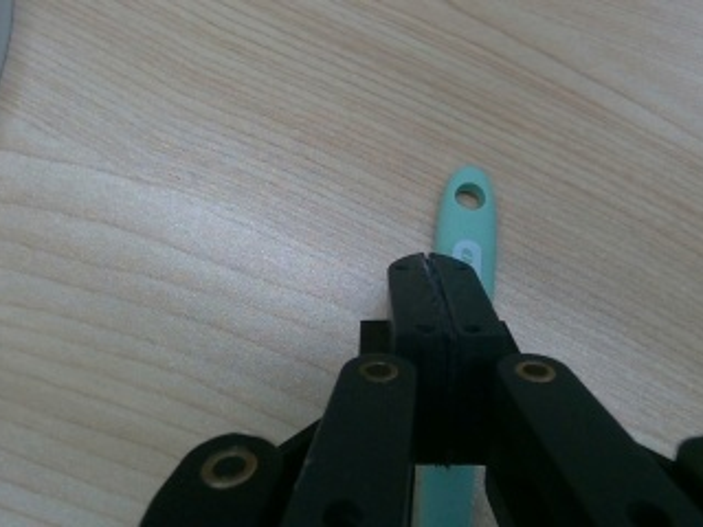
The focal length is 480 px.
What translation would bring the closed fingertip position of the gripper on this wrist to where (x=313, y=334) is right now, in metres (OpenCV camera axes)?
(-0.026, 0.011, 0.006)

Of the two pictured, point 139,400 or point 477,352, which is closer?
point 477,352

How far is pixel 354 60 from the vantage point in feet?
0.45

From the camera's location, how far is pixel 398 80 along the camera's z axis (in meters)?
0.13

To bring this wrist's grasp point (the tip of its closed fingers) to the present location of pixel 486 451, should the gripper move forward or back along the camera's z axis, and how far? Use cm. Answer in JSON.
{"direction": "back", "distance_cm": 3.5}

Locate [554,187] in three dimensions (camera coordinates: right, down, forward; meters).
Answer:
(0.055, -0.021, 0.125)

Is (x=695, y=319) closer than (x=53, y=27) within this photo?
Yes

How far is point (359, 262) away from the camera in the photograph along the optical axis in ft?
0.40

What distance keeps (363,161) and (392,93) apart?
22 mm

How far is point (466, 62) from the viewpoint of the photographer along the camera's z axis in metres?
0.14

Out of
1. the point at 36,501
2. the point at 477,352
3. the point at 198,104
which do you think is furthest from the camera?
the point at 198,104

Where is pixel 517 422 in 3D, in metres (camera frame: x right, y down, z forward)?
(0.022, 0.021, 0.062)

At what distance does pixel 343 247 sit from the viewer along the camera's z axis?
0.12 meters

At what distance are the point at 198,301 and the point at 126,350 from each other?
20 mm

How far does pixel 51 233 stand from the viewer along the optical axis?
0.411 feet

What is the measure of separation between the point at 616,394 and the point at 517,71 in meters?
0.09

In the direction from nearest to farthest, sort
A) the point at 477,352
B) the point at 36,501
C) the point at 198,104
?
the point at 477,352, the point at 36,501, the point at 198,104

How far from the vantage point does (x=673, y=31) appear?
0.446 ft

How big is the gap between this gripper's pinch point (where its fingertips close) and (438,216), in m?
0.02

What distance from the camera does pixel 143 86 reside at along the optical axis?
5.31 inches

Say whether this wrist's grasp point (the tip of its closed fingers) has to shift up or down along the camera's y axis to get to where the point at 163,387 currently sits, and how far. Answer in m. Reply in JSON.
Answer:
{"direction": "down", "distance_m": 0.023}

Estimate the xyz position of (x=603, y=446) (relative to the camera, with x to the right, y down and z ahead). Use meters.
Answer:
(0.029, 0.021, 0.053)

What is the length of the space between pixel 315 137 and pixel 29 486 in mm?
106

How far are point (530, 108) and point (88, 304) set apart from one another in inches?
4.99

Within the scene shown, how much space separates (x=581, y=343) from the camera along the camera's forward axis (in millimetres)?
115

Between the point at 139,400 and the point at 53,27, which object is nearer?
the point at 139,400
